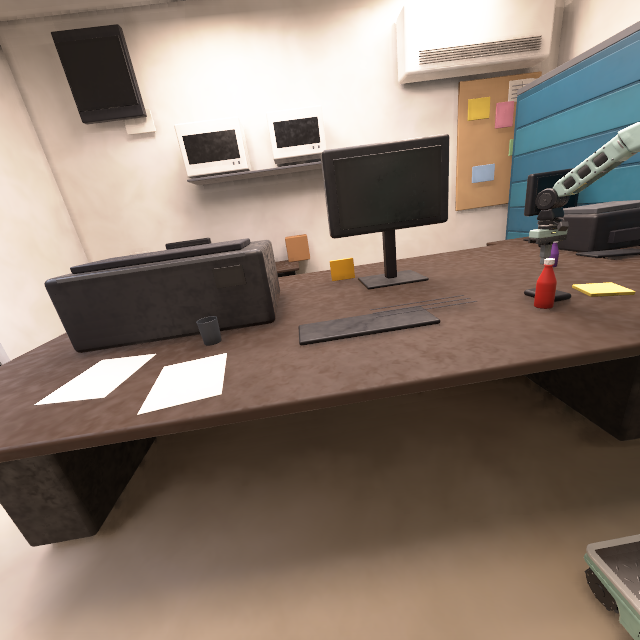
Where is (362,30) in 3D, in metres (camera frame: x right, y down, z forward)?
(0.384, -2.615, 2.630)

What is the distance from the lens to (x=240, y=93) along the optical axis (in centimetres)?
270.6

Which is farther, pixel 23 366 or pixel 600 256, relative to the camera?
pixel 600 256

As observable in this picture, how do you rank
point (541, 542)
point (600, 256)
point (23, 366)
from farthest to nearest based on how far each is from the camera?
point (600, 256)
point (23, 366)
point (541, 542)

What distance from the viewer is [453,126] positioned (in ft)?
9.681

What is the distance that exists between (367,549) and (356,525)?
0.313ft

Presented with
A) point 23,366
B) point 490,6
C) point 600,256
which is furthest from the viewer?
point 490,6

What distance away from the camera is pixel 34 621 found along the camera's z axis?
1.002 m

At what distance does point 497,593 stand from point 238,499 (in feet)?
3.363

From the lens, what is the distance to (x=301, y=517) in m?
1.221

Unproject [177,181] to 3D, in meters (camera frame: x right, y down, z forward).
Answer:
(-1.419, -1.379, 2.899)

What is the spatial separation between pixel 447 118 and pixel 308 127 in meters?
1.447

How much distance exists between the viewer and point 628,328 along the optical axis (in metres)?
0.820

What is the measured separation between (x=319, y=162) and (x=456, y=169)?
1509 mm

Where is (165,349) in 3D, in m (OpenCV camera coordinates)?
(-0.606, 0.116, 1.142)

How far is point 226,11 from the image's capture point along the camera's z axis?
2.505 m

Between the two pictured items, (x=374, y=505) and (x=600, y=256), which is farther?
(x=600, y=256)

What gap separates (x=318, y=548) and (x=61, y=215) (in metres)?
3.558

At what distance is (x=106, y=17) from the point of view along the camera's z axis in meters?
2.451

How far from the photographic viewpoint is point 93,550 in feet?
3.961

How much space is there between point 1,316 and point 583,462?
363.8 centimetres

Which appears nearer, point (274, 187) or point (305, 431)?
point (305, 431)

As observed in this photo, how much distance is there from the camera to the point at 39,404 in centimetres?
85.7
